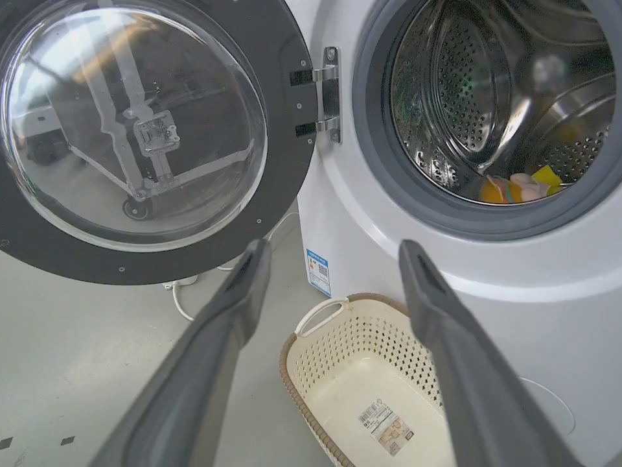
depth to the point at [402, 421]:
0.54 metres
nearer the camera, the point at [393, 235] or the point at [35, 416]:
the point at [393, 235]
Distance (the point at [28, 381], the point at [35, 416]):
0.10 metres
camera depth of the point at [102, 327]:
0.79 metres
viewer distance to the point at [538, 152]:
0.64 metres
